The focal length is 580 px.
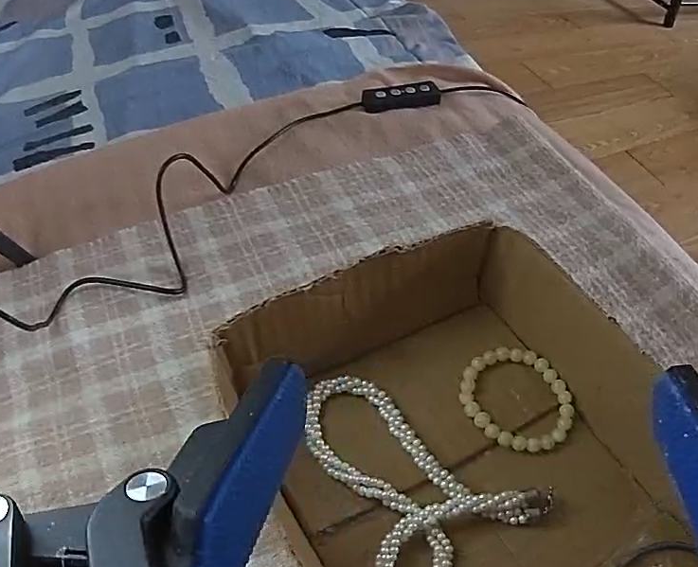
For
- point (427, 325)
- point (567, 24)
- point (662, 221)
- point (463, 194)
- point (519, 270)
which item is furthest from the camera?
point (567, 24)

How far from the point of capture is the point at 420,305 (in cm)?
31.2

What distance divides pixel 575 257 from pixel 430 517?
203 mm

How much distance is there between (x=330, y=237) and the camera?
377mm

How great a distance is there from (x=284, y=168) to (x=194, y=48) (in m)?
0.258

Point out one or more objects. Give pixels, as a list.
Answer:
- cream bead bracelet (517, 400)
- pearl necklace (420, 488)

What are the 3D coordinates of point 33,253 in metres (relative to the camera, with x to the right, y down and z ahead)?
(-0.222, -0.014, 0.365)

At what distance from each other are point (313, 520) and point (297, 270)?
0.157 metres

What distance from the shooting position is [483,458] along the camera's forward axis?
0.901 ft

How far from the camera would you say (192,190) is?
0.405 m

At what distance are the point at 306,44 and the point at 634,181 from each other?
65.6 cm

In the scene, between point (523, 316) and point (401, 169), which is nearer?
point (523, 316)

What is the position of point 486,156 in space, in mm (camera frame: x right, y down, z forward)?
(103, -96, 428)

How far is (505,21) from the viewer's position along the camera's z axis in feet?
4.377

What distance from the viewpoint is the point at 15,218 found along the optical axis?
385 mm

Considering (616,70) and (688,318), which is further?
(616,70)

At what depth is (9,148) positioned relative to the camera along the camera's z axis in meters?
0.467

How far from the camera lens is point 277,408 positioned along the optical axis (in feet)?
0.348
